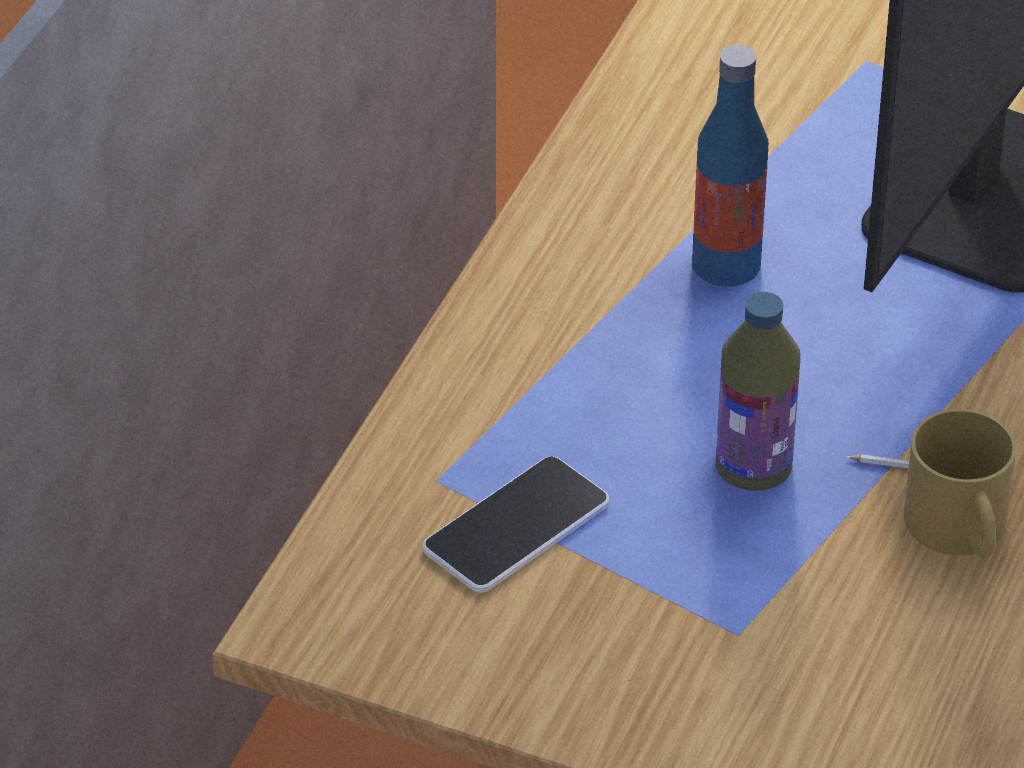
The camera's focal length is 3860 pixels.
Query: Actual length of the mug, please. A rough figure will do.
Result: 0.1m
Query: How far from the camera would you say the mug is? A rough figure will do.
Result: 3.0m
